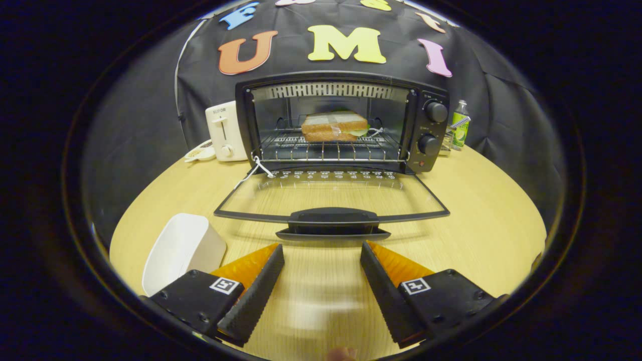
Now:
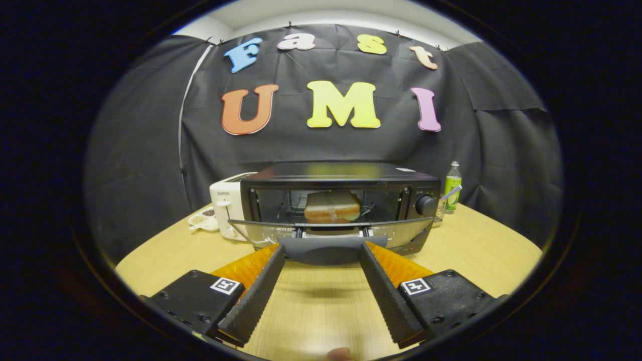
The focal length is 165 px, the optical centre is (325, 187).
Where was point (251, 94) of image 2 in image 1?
[248, 41]
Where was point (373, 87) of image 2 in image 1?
[378, 32]
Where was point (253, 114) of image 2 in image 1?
[251, 55]
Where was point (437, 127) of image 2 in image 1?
[447, 73]
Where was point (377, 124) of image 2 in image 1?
[383, 60]
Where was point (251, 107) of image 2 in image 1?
[249, 50]
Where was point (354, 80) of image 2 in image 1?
[357, 26]
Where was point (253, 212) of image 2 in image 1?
[248, 120]
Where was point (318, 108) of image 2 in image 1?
[319, 45]
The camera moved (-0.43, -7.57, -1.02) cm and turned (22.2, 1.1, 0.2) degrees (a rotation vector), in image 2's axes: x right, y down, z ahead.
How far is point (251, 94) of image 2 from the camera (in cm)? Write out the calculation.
In image 1: (248, 41)
Lens distortion: too large to triangulate
Estimated depth ≈ 71.0 cm
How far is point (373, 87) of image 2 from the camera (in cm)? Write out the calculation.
In image 1: (378, 32)
Lens distortion: too large to triangulate
Estimated depth ≈ 73.8 cm
